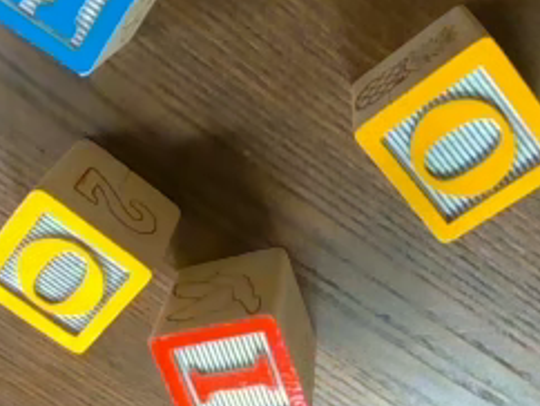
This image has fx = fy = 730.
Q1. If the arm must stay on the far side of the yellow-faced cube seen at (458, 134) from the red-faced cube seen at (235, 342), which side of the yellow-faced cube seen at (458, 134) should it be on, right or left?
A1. Right

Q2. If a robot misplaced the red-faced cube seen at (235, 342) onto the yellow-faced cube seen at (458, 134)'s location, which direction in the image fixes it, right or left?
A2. Left

